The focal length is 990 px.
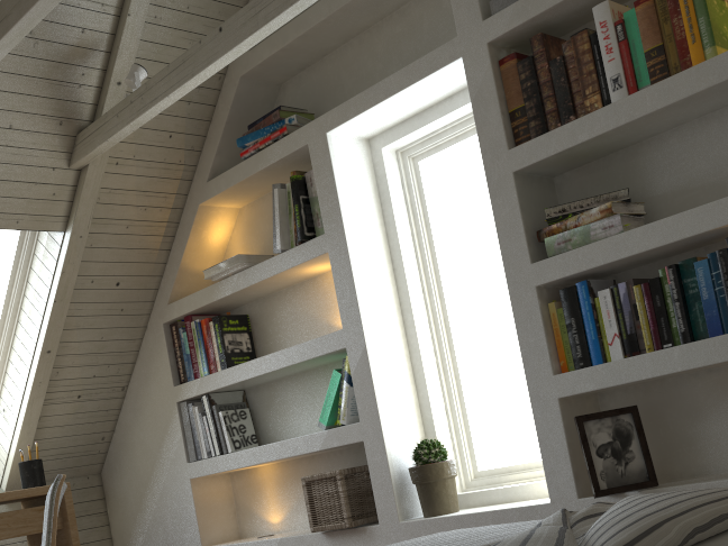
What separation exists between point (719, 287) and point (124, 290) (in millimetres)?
2400

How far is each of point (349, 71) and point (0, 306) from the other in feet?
5.50

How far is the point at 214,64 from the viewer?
298 cm

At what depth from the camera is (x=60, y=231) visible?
145 inches

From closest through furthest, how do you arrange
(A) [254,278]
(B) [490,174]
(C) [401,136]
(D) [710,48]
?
(D) [710,48] → (B) [490,174] → (C) [401,136] → (A) [254,278]

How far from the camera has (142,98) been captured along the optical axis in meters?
3.23

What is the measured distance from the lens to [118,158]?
368cm

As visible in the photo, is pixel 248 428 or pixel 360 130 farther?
pixel 248 428

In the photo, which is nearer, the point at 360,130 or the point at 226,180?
the point at 360,130

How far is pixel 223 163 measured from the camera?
389 cm

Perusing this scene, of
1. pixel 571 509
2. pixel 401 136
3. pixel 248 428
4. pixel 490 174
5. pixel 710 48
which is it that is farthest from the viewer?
pixel 248 428

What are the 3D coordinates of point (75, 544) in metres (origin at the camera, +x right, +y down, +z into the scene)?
(-1.11, 1.04, 3.70)

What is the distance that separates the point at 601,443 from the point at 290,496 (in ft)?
5.26

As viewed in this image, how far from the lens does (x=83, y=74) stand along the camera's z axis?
342 cm

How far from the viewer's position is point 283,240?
3.55 meters

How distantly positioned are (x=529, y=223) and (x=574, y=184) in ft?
0.68

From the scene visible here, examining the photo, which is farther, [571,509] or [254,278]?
[254,278]

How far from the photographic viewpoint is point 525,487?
3052 millimetres

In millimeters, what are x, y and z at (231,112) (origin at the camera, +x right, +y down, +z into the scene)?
(-492, -587, 3795)

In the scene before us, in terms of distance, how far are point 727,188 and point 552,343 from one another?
0.61 m

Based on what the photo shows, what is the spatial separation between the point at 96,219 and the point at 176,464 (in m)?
1.05

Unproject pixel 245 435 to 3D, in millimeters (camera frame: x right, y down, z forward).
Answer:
(-473, 645, 3892)

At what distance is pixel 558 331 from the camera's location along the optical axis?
279 centimetres
